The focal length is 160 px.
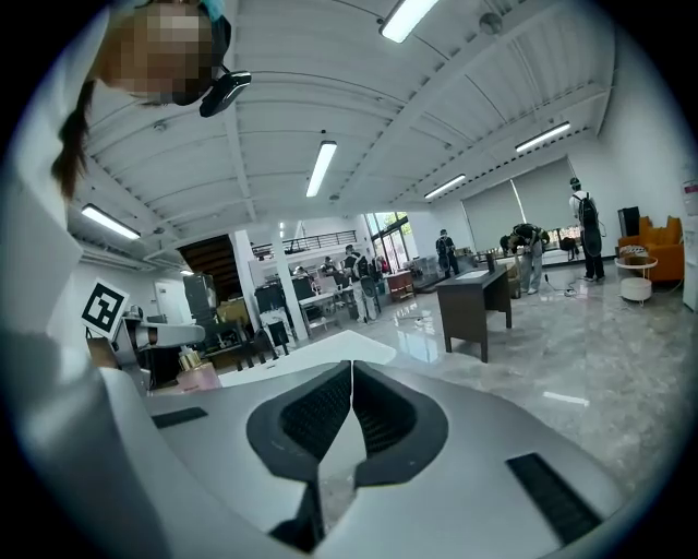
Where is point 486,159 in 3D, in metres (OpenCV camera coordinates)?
(3.219, -2.895, 2.717)

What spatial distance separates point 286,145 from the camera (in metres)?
1.699

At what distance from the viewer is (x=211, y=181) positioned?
1723 millimetres

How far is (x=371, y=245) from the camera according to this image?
5.719m

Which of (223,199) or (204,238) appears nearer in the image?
(223,199)

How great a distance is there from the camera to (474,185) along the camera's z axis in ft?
12.148

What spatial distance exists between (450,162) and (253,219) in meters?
4.362

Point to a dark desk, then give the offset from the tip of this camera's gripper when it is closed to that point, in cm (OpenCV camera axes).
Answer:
[476,306], offset (104.3, 15.9, 107.1)

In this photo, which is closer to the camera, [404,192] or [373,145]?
[373,145]

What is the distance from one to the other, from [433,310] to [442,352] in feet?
4.947

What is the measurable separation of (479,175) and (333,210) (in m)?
4.286

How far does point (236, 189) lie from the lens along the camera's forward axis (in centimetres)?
214.2

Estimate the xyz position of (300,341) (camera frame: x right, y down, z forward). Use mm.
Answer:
(-1081, 1257, 3220)

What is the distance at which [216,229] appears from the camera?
106.42 inches

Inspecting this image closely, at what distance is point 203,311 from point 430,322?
172.11 inches

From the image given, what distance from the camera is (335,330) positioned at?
11.251ft

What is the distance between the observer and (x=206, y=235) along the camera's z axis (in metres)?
2.637
